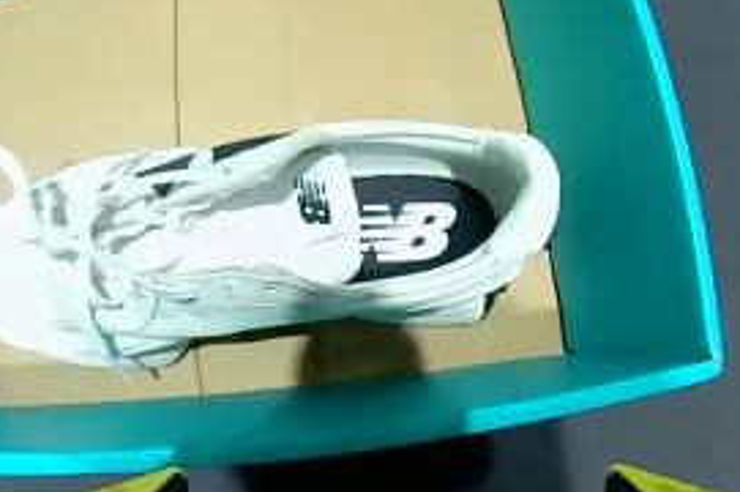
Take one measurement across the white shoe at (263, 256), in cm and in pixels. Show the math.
Physical size ≈ 7.5 cm
Opposite edges: (256, 142), (268, 330)
Size in the image = √((268 − 256)² + (330 − 142)²) = 188 px
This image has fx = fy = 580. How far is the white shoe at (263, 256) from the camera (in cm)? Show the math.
Depth = focal length × physical size / size in the image = 580 × 7.5 / 188 = 23.1 cm
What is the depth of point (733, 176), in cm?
38.0
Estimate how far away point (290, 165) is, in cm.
22.7
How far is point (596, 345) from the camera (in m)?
0.296
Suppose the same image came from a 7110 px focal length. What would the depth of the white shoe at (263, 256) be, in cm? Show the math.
Depth = focal length × physical size / size in the image = 7110 × 7.5 / 188 = 283.6 cm
